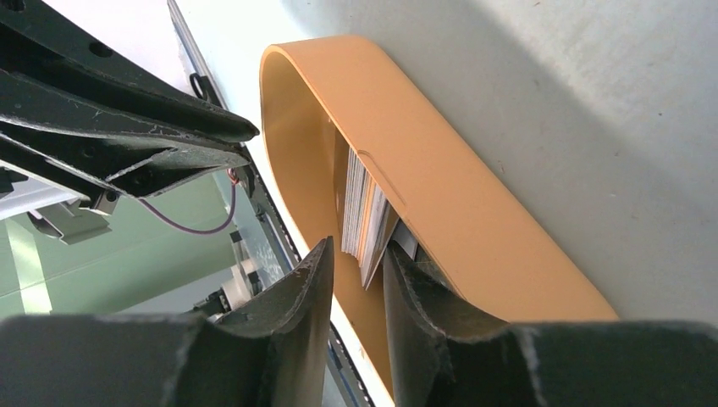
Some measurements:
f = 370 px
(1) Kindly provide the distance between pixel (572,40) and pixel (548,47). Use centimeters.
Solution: 0.7 centimeters
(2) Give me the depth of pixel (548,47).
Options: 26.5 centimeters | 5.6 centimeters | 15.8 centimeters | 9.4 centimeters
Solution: 9.4 centimeters
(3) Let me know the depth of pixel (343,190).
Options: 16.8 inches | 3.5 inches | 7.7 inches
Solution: 7.7 inches
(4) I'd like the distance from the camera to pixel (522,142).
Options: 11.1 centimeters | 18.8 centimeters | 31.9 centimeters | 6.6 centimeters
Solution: 11.1 centimeters
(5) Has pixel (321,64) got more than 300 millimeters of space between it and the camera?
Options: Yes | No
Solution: No
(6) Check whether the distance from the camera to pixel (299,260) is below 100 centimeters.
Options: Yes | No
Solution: Yes
